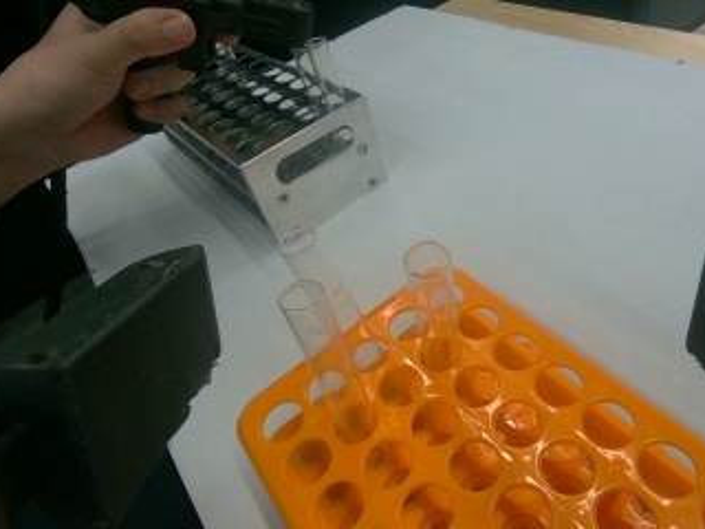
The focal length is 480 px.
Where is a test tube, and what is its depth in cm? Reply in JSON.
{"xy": [307, 311], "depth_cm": 14.6}
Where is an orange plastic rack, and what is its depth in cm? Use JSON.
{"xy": [516, 444], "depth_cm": 17.4}
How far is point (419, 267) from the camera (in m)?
0.15
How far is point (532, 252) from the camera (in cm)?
30.1
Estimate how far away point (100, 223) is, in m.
0.42
